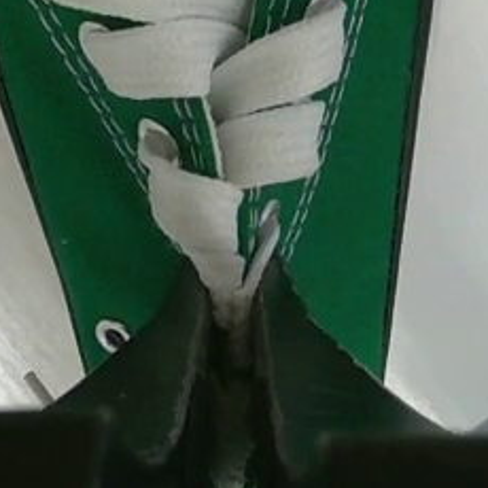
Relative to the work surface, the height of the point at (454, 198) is 0 centimetres.
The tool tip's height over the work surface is 10 centimetres.
